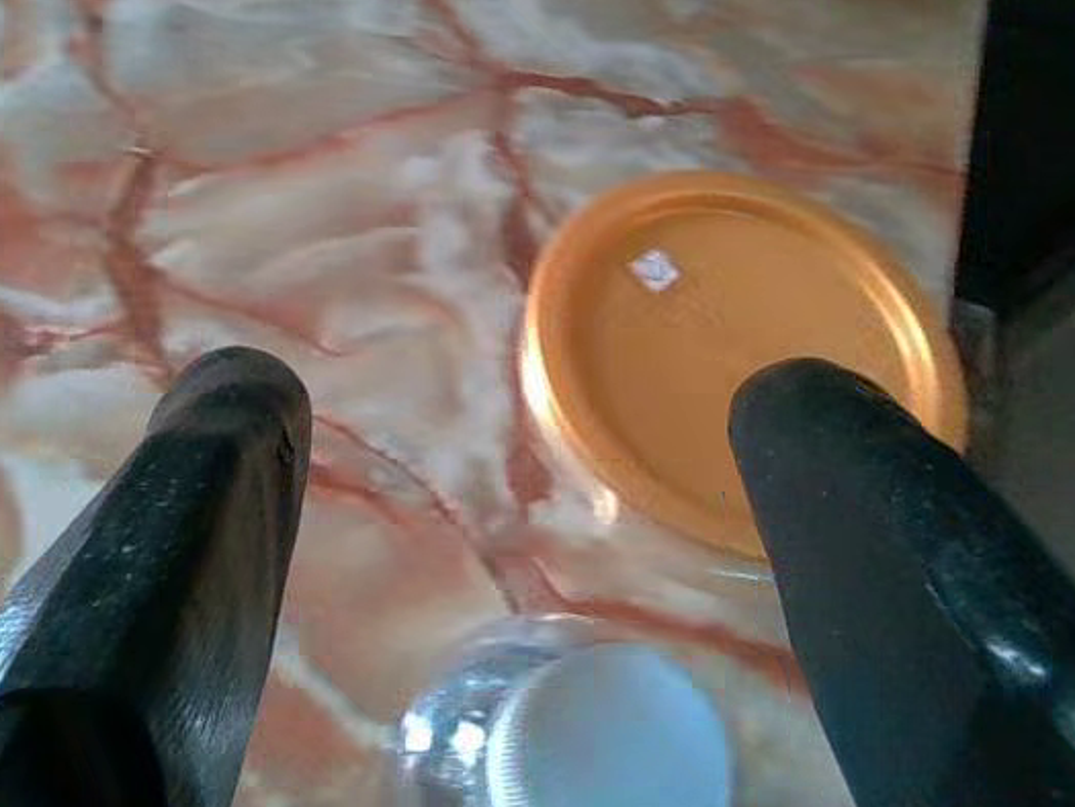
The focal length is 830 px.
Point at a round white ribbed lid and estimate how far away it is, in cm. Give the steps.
Pixel: (607, 754)
Edges: (488, 747), (725, 747)
Size in the image = 725 - 488 = 237 px
Actual size: about 3.1 cm
Distance = focal length * actual size / size in the image = 830 * 3.1 / 237 = 10.9 cm
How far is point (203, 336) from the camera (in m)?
0.281
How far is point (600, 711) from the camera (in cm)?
10.8
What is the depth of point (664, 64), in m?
0.389
